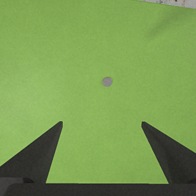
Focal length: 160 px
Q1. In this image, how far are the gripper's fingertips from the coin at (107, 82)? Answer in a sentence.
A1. Measured from the fingertips, the coin at (107, 82) is 0.158 meters away.

